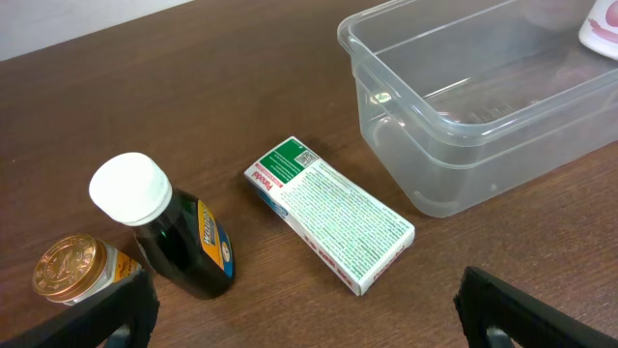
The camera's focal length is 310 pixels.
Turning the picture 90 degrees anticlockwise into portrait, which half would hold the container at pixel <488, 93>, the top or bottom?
top
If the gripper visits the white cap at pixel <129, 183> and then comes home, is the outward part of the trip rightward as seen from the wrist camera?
no
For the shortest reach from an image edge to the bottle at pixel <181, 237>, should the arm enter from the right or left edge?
left
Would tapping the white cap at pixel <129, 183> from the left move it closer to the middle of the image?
yes
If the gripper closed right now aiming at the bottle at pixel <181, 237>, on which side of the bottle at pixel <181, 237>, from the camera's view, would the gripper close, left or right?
right
